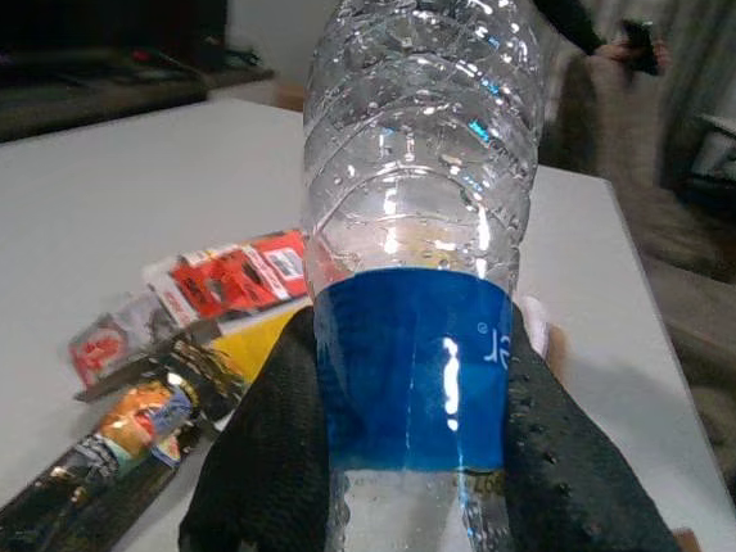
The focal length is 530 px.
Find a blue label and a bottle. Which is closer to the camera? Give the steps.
Blue label: at (414, 339), depth: about 6.4 cm
Bottle: at (423, 111), depth: about 9.4 cm
Compare the depths: 6.4 < 9.4
Answer: blue label
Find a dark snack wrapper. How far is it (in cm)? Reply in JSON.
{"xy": [52, 534], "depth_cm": 17.8}
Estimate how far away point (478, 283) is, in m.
0.069
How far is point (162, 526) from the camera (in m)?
0.209
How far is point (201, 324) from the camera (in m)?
0.258
